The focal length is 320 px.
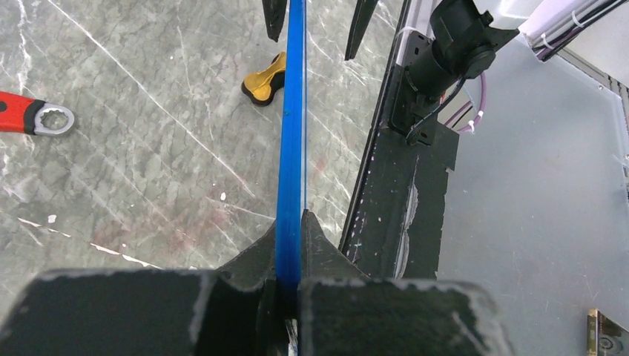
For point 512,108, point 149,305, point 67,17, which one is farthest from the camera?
point 512,108

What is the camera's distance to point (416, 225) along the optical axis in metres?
0.39

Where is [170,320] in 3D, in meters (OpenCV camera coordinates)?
(-0.014, 0.014, 0.031)

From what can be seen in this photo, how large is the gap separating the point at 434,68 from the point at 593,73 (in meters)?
0.55

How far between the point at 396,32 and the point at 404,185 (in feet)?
0.87

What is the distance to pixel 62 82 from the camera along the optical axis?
0.31 metres

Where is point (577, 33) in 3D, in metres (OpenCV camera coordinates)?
(0.486, -0.271, 0.583)

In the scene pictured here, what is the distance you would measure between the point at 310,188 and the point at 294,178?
0.842ft

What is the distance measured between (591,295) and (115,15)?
0.72 metres

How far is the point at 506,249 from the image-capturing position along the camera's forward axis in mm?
431

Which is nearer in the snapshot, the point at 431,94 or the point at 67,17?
the point at 67,17

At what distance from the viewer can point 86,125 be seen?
0.30 metres

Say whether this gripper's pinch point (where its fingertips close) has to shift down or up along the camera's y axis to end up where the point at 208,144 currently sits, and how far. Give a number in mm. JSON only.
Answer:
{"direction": "up", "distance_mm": 55}

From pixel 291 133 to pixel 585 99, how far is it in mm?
793

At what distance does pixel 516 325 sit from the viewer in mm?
393

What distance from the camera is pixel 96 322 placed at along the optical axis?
3.1 cm

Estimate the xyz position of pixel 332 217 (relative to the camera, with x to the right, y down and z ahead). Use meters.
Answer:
(0.021, 0.042, 0.360)

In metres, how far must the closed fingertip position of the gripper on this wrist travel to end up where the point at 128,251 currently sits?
0.21

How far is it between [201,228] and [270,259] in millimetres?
240

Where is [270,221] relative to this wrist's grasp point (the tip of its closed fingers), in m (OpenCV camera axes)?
(-0.039, 0.026, 0.185)

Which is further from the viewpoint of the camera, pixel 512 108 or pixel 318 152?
pixel 512 108

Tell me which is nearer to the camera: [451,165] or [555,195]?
[451,165]

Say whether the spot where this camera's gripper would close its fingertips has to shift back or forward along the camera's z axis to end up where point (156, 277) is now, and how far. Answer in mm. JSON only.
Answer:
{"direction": "back", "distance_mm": 115}

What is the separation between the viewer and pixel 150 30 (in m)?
0.36

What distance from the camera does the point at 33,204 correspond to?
0.878 ft

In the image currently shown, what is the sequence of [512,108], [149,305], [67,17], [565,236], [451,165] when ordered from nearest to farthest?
[149,305] < [67,17] < [451,165] < [565,236] < [512,108]

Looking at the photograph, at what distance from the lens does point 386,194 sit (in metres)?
0.40
